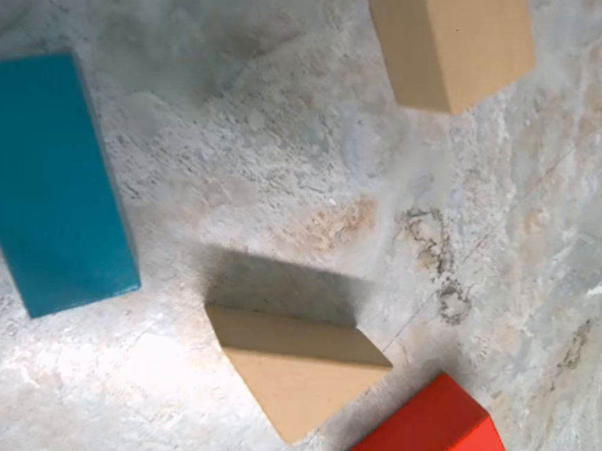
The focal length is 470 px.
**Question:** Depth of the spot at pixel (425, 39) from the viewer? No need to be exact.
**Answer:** 5 in, roughly.

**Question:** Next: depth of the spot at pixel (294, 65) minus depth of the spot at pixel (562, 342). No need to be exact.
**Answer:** Looks like -3 in.

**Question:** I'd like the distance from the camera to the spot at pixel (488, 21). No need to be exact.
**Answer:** Its depth is about 5 in.

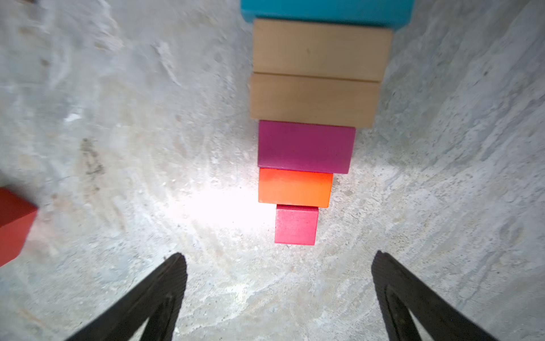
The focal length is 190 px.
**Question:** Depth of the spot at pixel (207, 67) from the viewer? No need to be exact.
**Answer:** 5 in, roughly.

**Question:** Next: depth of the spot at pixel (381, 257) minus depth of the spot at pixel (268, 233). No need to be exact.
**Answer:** Looks like -3 in.

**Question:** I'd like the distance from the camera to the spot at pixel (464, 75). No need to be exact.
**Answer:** Its depth is about 5 in.

